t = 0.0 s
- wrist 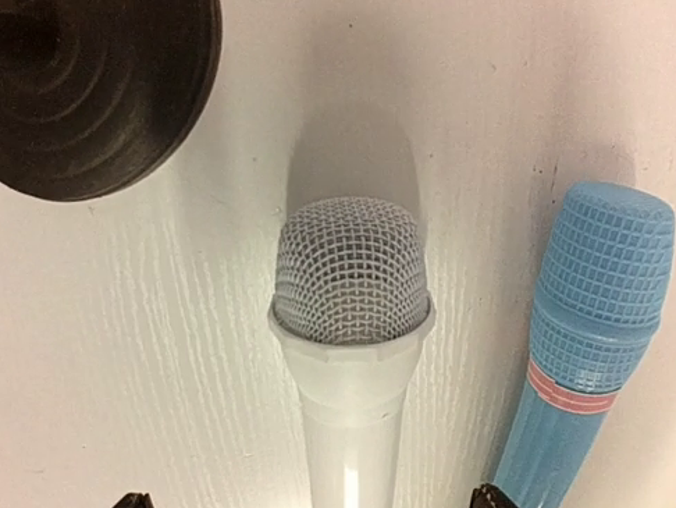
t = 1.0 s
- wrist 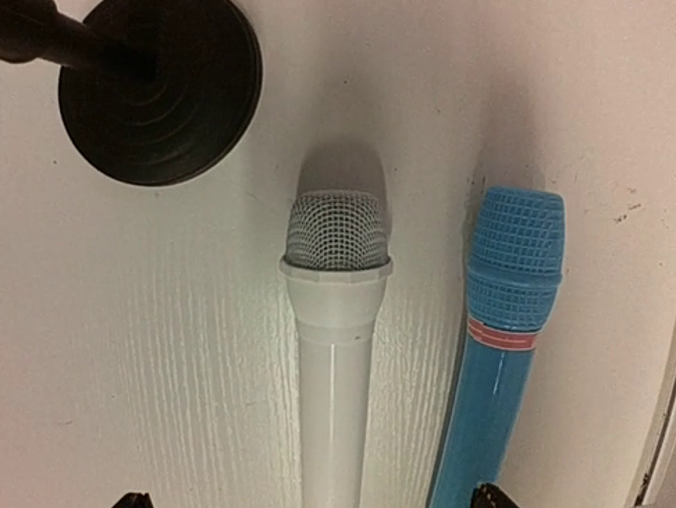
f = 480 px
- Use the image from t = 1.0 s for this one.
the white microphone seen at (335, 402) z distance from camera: 21.4cm
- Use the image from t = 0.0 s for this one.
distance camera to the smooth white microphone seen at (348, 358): 12.4cm
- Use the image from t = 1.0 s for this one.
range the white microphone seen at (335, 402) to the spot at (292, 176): 11.1cm
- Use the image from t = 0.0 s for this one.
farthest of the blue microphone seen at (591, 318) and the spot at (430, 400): the spot at (430, 400)
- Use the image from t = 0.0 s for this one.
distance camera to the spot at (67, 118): 13.3cm
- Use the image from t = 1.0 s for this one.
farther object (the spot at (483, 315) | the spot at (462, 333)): the spot at (462, 333)
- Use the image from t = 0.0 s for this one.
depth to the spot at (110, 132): 13.6cm
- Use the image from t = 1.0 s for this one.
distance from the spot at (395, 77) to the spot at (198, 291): 14.9cm
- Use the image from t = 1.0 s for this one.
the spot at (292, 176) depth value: 23.3cm
